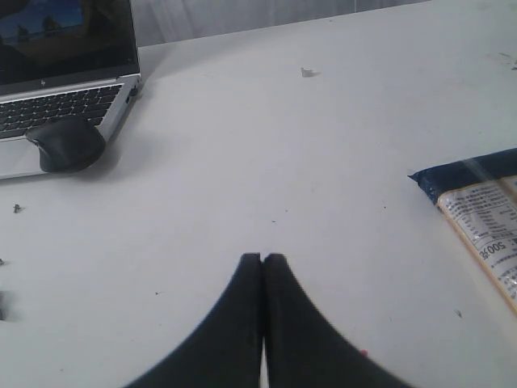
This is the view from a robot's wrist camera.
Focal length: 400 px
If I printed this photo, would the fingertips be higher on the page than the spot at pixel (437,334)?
yes
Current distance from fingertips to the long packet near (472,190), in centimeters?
approx. 23.4 centimeters
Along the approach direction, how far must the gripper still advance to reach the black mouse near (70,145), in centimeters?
approx. 28.8 centimeters
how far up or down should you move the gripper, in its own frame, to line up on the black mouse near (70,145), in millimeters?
down by 41 millimeters
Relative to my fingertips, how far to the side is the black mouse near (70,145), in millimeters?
left by 190 millimeters
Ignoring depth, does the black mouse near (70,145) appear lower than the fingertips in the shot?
no
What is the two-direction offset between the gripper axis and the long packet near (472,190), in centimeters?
right by 15.6 centimeters, down by 4.1 centimeters
